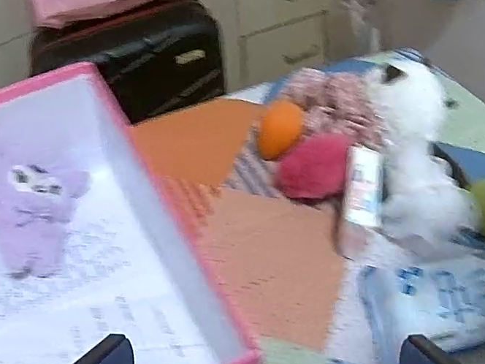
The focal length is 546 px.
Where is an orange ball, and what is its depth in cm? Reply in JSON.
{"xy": [281, 127], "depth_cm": 44.3}
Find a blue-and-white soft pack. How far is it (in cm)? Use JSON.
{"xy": [445, 303], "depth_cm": 34.2}
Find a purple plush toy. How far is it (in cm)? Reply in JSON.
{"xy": [29, 218], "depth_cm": 37.0}
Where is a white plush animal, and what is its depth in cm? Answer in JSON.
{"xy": [416, 175], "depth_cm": 38.9}
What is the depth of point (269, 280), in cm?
38.5
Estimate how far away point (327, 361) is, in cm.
33.9
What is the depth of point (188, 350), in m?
0.341
